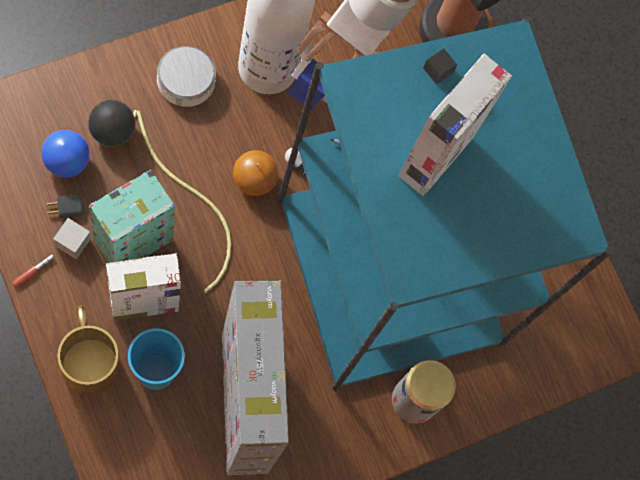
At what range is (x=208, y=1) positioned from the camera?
279.5 centimetres

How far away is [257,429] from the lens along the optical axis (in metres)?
1.582

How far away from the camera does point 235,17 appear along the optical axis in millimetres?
2051

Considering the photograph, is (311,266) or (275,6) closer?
(275,6)

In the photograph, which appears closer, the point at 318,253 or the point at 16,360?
the point at 318,253

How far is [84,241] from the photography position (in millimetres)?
1898

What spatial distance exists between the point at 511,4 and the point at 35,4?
983mm

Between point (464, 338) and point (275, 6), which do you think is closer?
point (275, 6)

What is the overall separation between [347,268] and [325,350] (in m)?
0.248

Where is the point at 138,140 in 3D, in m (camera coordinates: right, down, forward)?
(-0.262, -0.144, 1.977)

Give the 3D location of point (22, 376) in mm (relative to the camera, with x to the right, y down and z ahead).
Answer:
(-551, 253, 2534)

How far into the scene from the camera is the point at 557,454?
2612mm

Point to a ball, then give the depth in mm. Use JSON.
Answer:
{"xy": [65, 153], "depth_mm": 1891}

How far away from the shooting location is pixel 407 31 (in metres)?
2.078

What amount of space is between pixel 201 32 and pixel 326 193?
0.442 metres

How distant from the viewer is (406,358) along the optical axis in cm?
191.4

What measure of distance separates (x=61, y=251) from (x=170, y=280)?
23.7 centimetres

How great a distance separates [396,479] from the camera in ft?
8.404
